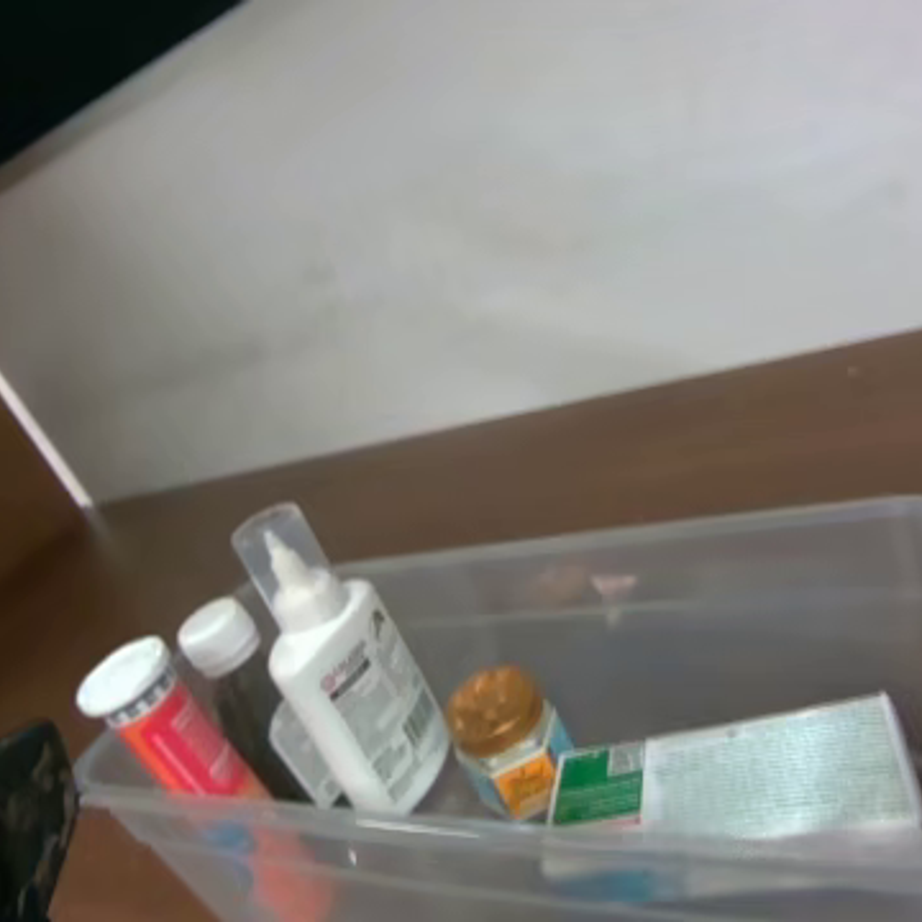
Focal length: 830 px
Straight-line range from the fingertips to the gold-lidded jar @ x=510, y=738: 24 centimeters.
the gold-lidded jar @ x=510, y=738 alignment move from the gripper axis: Right: 1 centimeter and down: 16 centimeters.
